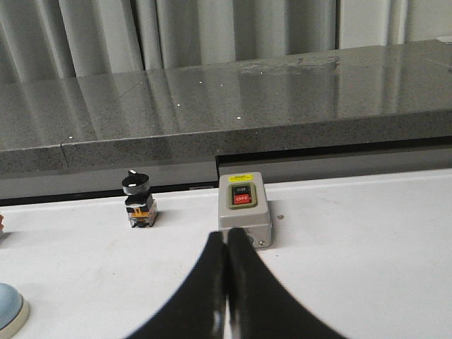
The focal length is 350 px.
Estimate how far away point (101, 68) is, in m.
1.130
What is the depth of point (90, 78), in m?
1.061
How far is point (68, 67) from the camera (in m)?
1.113
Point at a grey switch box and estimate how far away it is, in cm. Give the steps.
Pixel: (244, 210)
Opposite edges: (219, 211), (268, 209)
Span in the image = √((268 - 219)² + (211 - 209)²) = 49 px
True span ≈ 5.5 cm
Distance = focal length · true span / span in the image = 350 · 5.5 / 49 = 39.3 cm
